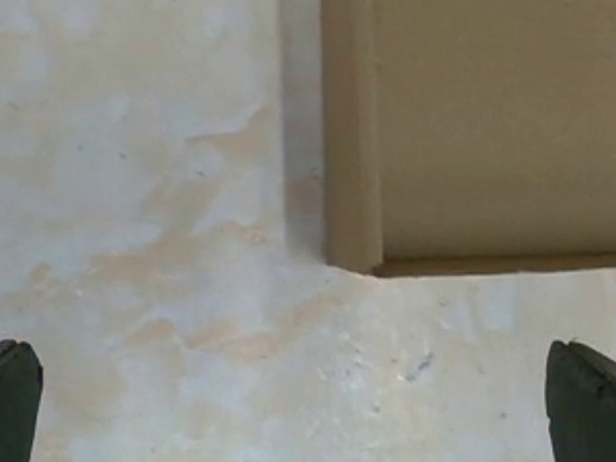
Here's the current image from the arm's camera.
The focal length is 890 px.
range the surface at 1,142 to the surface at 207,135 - 2.3 inches
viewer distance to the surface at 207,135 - 10.3 inches
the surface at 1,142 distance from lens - 9.6 inches
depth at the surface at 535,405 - 11.6 inches
